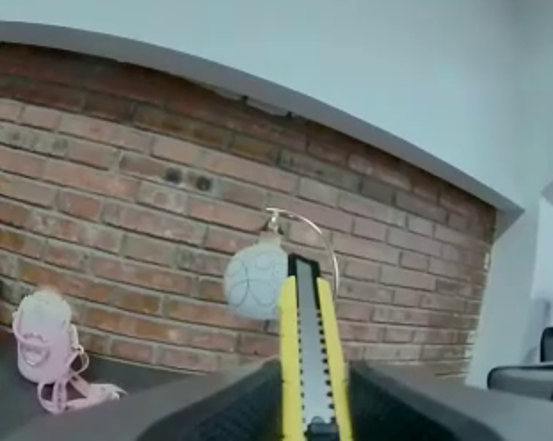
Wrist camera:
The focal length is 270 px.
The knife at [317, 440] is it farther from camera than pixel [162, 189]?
Nope.
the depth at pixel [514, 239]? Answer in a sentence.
The estimated depth of pixel [514, 239] from the camera is 0.761 m.
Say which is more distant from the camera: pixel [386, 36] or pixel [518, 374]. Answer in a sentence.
Of pixel [386, 36] and pixel [518, 374], the more distant from the viewpoint is pixel [386, 36].
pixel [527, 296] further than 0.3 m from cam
Yep.
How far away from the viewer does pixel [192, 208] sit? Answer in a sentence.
Seen from the camera, pixel [192, 208] lies at a depth of 0.608 m.
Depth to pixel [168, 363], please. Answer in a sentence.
The distance between the lens and pixel [168, 363] is 0.564 m.
